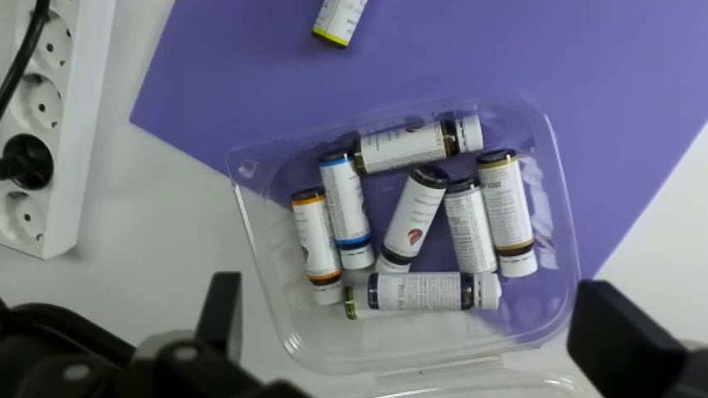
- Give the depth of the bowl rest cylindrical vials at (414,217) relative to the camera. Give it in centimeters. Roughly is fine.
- 38 cm.
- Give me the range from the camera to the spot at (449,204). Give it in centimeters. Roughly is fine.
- 39 cm.
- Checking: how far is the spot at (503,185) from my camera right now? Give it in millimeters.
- 380 mm.
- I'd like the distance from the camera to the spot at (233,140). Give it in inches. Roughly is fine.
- 17 in.
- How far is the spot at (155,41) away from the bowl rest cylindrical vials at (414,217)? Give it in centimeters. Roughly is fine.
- 21 cm.
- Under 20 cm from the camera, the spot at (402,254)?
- No.
